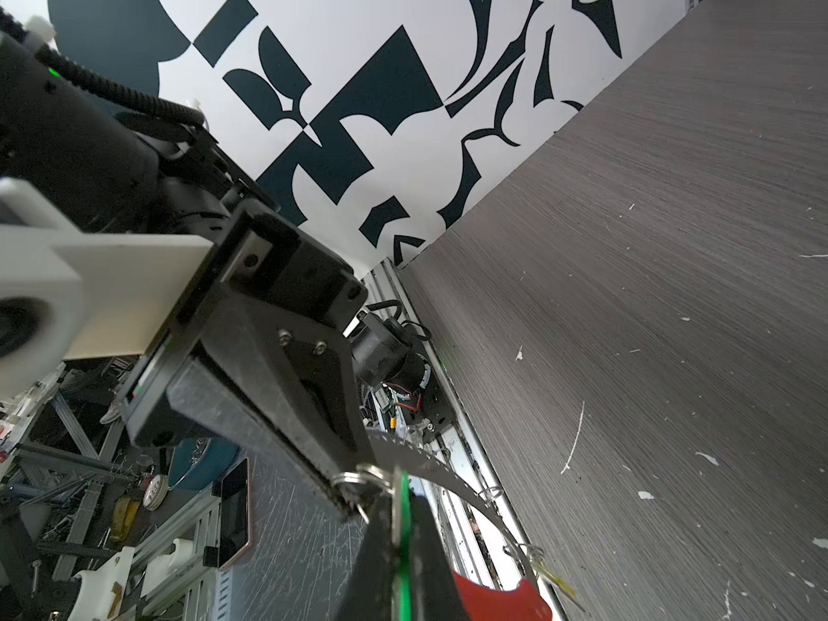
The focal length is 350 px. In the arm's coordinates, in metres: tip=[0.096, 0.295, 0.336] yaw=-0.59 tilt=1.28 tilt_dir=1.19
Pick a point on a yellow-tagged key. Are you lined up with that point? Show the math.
Yellow-tagged key: pixel (553, 580)
Going straight down, the gripper lands at: (625, 605)
Offset right in the picture ≈ -0.049 m
Offset up in the picture ≈ 0.019 m
Picture right, in the arm's axes = (cos(yaw), sin(yaw)) = (cos(-0.59), sin(-0.59)) = (0.831, -0.556)
Picture up, in the arm's axes = (-sin(yaw), cos(yaw)) = (0.556, 0.831)
Move = offset right × picture right + offset up × picture up = -0.049 × (0.831, -0.556) + 0.019 × (0.556, 0.831) = (-0.030, 0.043) m
Goal = tip + move = (0.096, 0.295) + (-0.030, 0.043) = (0.066, 0.338) m
Length of the move = √((-0.030)² + 0.043²) = 0.052 m
Lined up (within 0.02 m)? 0.052 ≥ 0.02, so no
